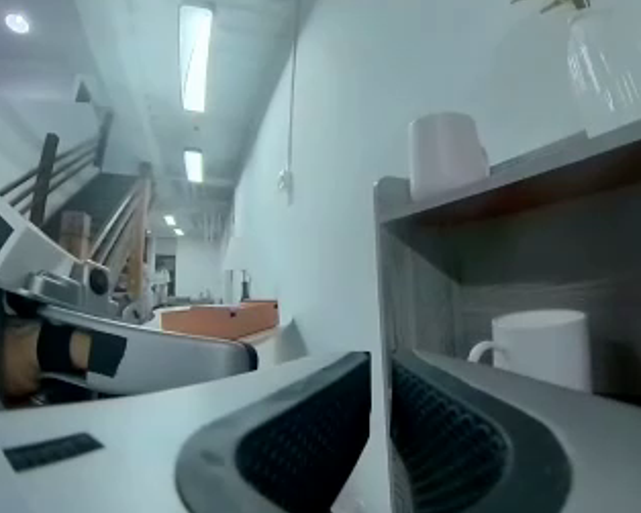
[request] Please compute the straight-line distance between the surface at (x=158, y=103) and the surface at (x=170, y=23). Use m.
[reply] It comes to 1.511 meters.
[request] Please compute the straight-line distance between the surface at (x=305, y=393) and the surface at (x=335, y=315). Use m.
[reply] It comes to 0.858 meters.
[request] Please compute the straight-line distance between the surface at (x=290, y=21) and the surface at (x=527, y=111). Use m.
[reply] It comes to 2.452 meters.
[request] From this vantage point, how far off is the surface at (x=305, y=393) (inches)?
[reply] About 3.4 inches from the camera.
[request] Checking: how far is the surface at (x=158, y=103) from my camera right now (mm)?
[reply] That's 3552 millimeters.
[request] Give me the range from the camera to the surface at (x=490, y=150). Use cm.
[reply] Estimated at 36.3 centimeters.
